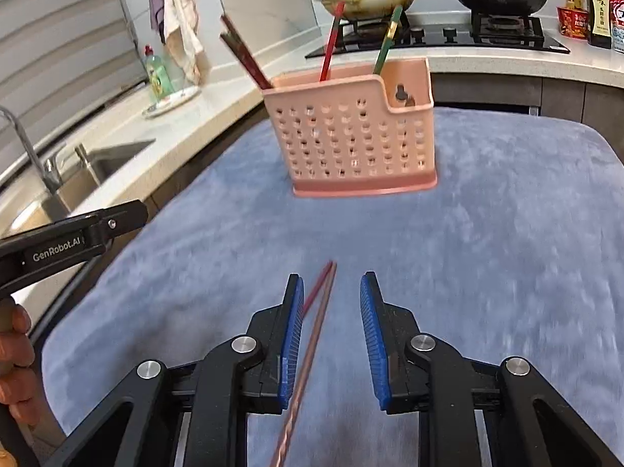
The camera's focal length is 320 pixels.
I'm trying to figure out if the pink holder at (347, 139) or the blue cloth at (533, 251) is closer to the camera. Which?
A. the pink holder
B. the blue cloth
B

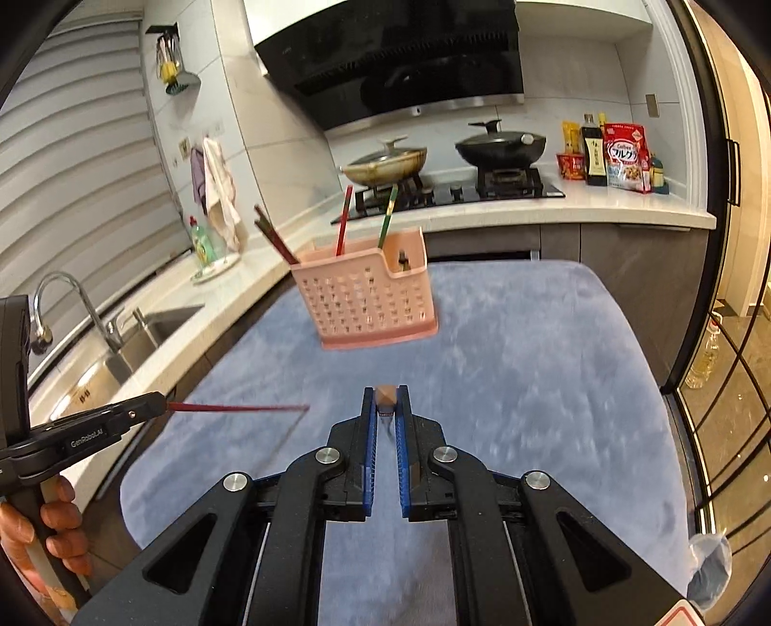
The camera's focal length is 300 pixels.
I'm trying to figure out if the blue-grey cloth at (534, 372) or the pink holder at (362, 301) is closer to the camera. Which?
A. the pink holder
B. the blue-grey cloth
B

